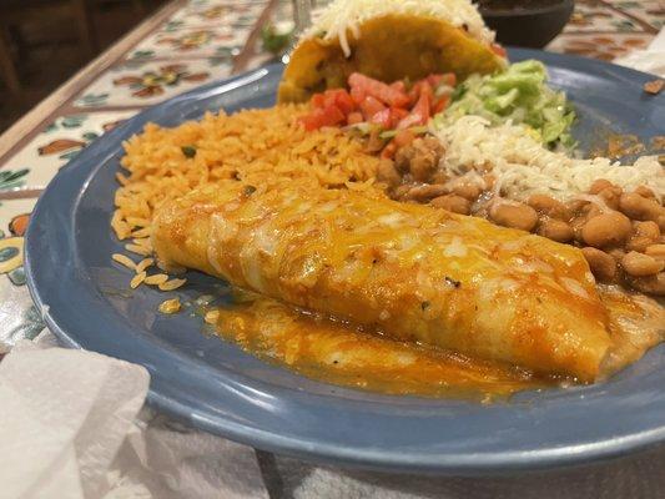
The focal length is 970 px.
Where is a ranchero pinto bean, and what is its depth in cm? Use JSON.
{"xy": [513, 215], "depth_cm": 35.4}
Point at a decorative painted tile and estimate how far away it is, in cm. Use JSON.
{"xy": [150, 82], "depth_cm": 56.6}
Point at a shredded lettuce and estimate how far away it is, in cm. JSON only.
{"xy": [515, 102], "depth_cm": 45.1}
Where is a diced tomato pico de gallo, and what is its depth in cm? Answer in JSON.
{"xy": [382, 105], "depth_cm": 44.0}
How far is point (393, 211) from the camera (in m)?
0.338
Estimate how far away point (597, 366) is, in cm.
28.6
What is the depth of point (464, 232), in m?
0.326
